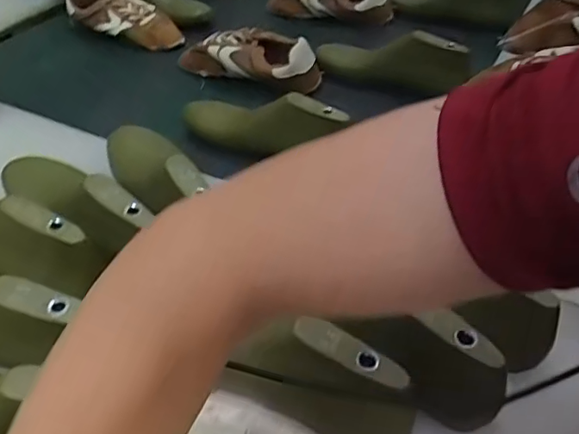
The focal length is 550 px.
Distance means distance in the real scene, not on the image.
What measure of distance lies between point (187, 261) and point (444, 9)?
1.023 metres

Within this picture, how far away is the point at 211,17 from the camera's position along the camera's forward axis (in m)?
1.064

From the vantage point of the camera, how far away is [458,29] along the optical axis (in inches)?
44.14

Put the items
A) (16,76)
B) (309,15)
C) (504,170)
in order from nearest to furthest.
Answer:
(504,170)
(16,76)
(309,15)

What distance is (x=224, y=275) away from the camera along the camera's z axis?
21.5 centimetres

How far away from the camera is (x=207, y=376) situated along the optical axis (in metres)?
0.213

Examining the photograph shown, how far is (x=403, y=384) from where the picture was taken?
14.24 inches

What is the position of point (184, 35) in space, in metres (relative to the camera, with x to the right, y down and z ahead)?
(-0.199, -0.345, 1.044)

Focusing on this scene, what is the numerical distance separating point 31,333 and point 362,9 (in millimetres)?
915

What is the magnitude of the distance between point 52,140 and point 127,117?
0.219 metres

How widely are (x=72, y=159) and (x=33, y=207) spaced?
0.271 metres

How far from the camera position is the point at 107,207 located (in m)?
0.491

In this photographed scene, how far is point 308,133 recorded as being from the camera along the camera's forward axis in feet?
2.363

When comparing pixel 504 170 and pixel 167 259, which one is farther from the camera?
pixel 167 259

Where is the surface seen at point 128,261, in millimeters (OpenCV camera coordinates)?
(-66, 18, 224)

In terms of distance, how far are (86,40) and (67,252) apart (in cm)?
67.6

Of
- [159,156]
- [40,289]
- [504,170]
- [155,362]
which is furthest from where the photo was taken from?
[159,156]

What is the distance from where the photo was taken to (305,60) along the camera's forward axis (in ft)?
2.931

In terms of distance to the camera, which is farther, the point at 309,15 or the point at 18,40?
the point at 309,15

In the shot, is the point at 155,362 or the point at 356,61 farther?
the point at 356,61

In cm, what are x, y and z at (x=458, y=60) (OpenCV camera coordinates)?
(26.5, -24.5, 85.5)

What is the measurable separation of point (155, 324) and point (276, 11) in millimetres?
1074

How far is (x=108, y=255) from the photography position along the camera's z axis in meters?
0.486
